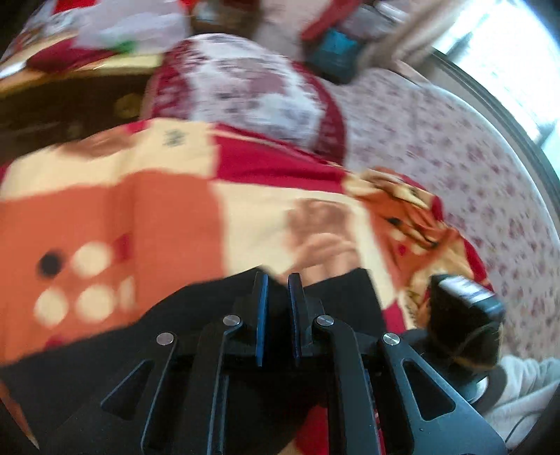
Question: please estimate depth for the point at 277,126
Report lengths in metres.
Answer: 0.43 m

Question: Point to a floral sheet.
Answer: 438,147

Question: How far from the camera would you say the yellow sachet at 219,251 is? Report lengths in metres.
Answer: can't see any yellow sachet

